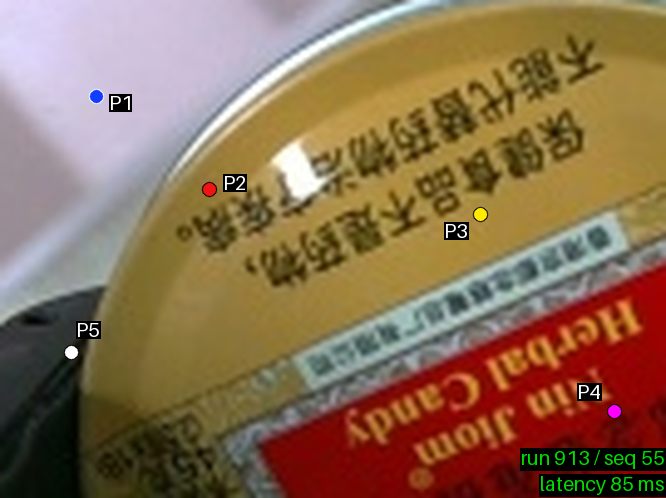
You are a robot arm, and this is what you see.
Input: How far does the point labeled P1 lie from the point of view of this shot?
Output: 9.8 inches.
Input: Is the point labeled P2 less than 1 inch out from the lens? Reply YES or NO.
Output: NO.
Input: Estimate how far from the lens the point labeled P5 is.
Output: 3.1 inches.
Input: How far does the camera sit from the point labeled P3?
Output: 2.5 inches.
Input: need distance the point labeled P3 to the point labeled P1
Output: 7.8 inches.
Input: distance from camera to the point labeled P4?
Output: 2.6 inches.
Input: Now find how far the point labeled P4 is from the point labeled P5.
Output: 1.5 inches.
